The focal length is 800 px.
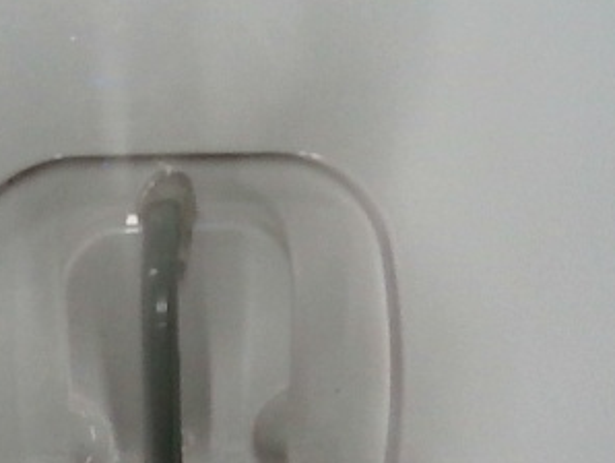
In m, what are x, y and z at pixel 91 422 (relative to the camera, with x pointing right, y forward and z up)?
(-0.058, 0.206, -0.051)

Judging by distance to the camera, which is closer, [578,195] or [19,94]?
[19,94]

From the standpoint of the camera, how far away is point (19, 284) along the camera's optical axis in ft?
0.66

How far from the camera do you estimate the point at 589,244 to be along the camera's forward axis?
0.22 meters

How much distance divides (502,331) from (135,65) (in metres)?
0.12

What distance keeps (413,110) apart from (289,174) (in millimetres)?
35

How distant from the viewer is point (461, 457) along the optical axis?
23.1cm

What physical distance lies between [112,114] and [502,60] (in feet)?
0.32

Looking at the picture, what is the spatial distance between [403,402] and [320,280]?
4.3cm

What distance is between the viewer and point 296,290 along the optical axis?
0.21m

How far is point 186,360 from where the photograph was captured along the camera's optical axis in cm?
20.5

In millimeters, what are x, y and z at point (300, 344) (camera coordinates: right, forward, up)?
(-2, 214, -30)

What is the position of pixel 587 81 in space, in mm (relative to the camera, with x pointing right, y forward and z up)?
(70, 212, 37)

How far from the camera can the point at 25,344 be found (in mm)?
202

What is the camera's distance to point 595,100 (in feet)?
0.70

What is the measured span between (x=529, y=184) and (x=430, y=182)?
0.086 feet

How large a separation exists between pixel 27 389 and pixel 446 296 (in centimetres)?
11.5

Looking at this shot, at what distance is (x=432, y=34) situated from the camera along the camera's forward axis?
0.20 meters

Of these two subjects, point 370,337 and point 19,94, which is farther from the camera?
point 370,337

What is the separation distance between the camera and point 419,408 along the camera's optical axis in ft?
0.74
